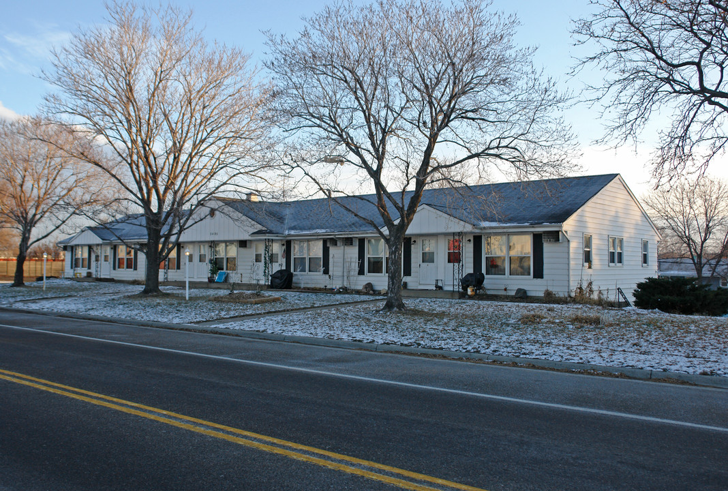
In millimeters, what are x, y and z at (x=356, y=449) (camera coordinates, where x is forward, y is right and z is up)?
(4906, -66, -1879)

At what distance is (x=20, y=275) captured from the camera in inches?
1288

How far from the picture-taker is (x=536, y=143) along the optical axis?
14141mm

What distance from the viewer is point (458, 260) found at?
2205 cm

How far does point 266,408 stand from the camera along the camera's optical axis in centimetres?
632

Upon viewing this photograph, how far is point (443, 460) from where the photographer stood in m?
4.66

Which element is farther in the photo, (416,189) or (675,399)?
(416,189)

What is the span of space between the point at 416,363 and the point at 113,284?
28.5 metres

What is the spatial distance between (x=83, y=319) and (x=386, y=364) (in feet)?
39.4

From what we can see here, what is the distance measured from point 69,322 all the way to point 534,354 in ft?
44.5

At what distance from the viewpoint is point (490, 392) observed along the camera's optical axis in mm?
7387

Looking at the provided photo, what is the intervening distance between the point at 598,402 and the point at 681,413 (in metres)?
0.94

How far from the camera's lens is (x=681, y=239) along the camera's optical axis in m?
41.6

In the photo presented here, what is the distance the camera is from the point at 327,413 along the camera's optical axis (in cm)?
612

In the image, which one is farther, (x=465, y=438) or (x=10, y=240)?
(x=10, y=240)

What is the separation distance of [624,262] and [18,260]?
1327 inches

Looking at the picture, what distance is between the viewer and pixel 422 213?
22266 mm

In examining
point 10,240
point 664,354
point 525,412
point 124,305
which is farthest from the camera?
point 10,240

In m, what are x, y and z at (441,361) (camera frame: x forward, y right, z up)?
(10.03, 1.46, -2.18)

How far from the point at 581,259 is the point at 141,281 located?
26720 millimetres

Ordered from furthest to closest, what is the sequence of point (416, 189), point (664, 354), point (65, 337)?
point (416, 189), point (65, 337), point (664, 354)

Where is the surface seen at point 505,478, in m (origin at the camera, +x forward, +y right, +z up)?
(4.29, 1.14, -1.88)
